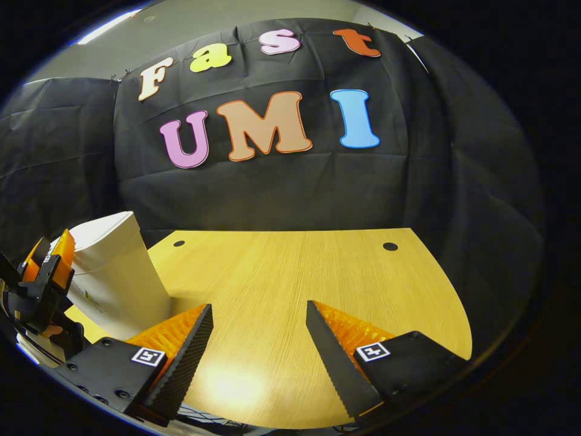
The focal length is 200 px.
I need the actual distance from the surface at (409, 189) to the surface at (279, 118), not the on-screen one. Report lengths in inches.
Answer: 23.6 inches
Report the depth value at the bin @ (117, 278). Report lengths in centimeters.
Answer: 20.8 centimeters
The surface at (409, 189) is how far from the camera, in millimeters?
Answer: 705 millimeters
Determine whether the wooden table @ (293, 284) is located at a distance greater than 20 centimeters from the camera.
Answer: yes
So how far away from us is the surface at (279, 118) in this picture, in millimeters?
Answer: 701 millimeters
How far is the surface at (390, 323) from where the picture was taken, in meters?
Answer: 0.303 meters
